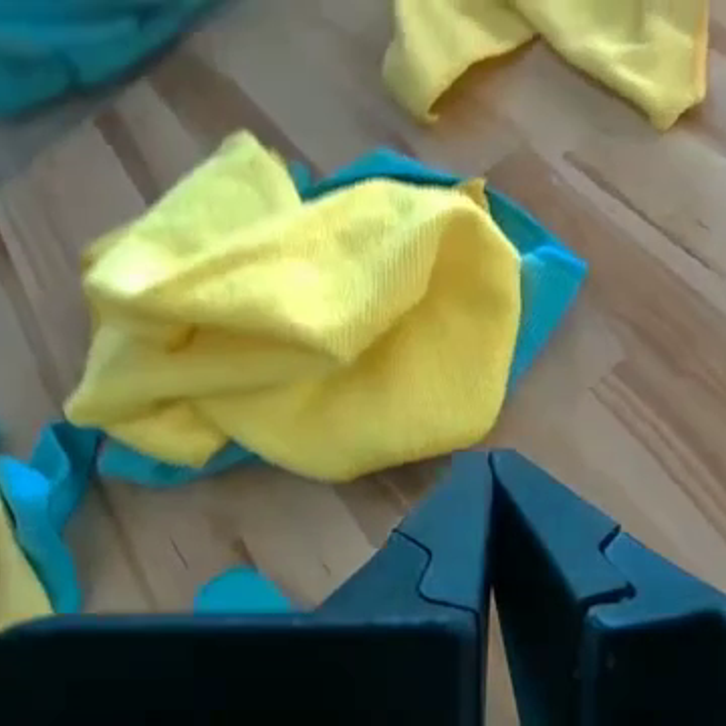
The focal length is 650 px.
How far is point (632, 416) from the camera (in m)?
0.250
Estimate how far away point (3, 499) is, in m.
0.285
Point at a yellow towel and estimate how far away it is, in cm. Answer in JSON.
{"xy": [305, 333], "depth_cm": 23.4}
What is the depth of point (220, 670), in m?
0.035
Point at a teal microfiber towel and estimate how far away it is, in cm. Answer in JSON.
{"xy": [551, 265], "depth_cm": 25.6}
